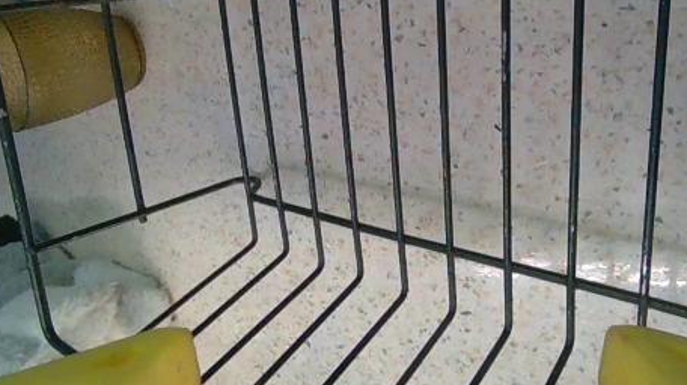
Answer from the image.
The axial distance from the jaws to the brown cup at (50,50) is 25 cm.
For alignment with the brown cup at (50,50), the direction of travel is left.
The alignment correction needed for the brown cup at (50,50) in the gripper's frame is 19 cm left and 3 cm down.
